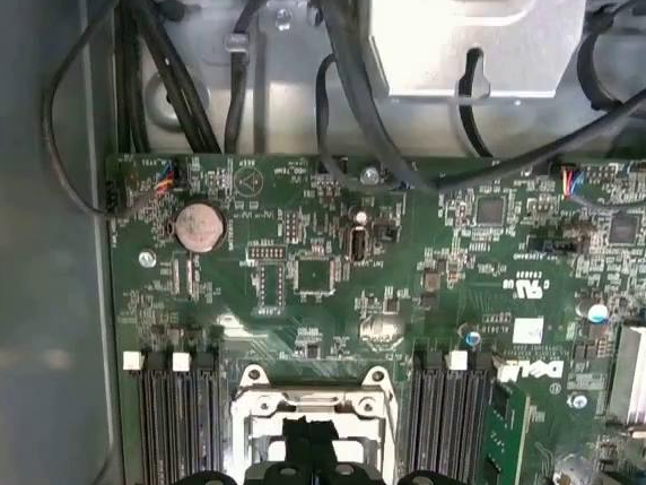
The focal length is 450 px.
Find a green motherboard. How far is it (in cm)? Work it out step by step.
Position in the image: (463, 292)
Endpoints: (115, 326), (619, 335)
Span in the image = √((619 - 115)² + (335 - 326)²) = 504 px
Real span ≈ 23.0 cm
Depth = focal length × real span / span in the image = 450 × 23.0 / 504 = 20.5 cm
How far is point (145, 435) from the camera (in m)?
0.210
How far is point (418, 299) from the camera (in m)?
0.199
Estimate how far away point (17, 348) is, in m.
0.134
